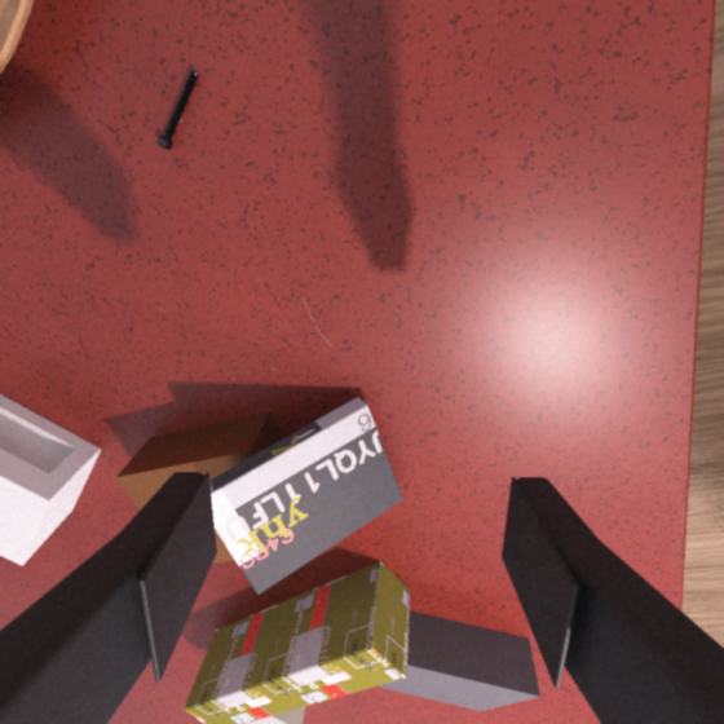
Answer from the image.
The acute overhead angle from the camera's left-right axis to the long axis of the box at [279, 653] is 39 deg.
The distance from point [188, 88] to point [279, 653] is 278 mm.
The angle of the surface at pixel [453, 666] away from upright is 0 deg.
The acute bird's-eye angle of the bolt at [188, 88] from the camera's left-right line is 54 deg.
